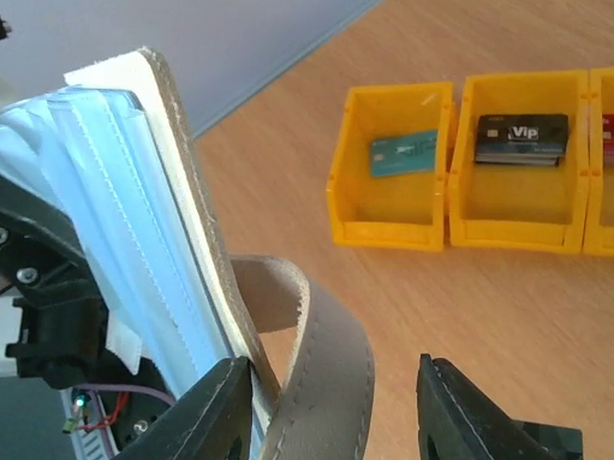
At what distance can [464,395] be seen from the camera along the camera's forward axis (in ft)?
0.240

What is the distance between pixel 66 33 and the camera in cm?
58.4

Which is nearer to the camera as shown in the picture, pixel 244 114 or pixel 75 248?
pixel 75 248

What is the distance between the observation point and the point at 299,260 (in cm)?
55.8

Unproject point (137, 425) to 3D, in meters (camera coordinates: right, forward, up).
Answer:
(-0.182, 0.523, -0.211)

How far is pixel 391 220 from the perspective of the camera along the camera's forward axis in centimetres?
53.9

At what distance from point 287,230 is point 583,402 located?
1.161ft

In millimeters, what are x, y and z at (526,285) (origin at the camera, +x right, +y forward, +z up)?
(217, 456, -55)

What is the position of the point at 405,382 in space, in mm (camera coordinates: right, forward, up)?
(96, 458, -148)

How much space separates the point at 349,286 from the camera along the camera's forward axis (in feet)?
1.714

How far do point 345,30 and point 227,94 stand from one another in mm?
212

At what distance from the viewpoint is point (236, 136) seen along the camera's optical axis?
0.685 metres

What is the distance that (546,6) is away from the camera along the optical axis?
1.949 ft

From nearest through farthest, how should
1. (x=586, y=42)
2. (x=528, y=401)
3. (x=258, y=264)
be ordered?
(x=258, y=264)
(x=528, y=401)
(x=586, y=42)

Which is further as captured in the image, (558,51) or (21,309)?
(558,51)

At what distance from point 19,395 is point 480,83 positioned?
0.662 meters

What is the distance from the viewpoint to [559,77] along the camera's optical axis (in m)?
0.455

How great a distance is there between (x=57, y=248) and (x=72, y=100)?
6.7 cm

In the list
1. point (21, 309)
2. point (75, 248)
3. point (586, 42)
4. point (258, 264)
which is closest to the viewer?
point (258, 264)

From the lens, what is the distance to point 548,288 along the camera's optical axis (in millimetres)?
447

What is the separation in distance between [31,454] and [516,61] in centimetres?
74.7

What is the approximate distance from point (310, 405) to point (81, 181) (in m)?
0.081

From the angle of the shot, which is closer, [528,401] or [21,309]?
[528,401]
